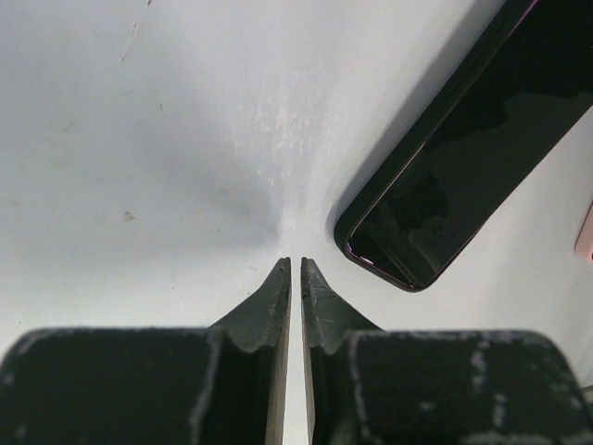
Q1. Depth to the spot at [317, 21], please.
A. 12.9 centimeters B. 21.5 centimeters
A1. A

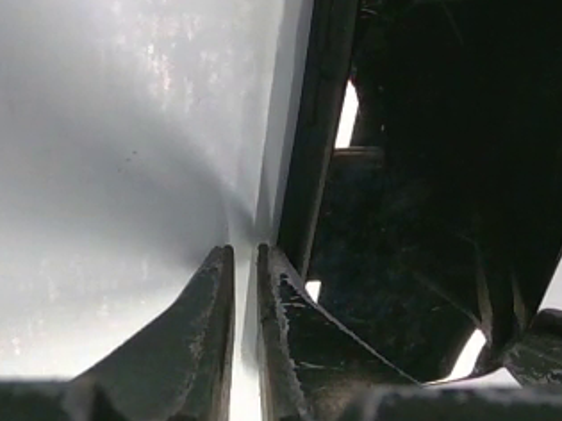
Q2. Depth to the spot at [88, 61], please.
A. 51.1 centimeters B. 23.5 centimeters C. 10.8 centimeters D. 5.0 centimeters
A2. C

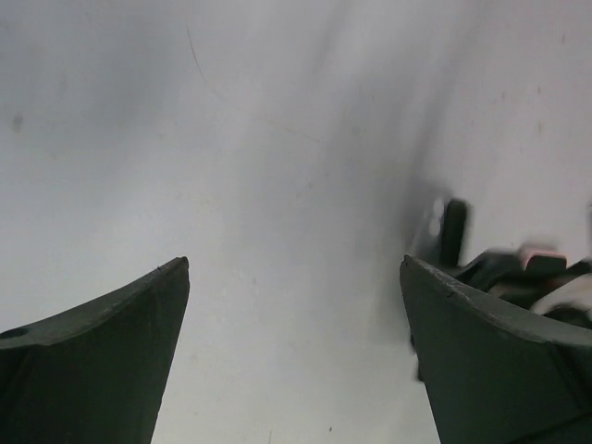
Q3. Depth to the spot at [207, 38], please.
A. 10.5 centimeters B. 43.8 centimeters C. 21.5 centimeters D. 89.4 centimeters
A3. C

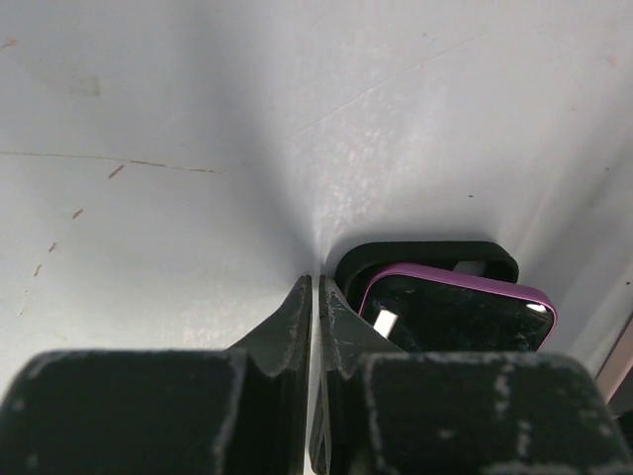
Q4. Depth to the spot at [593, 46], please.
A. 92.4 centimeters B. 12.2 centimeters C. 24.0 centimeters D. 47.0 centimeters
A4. B

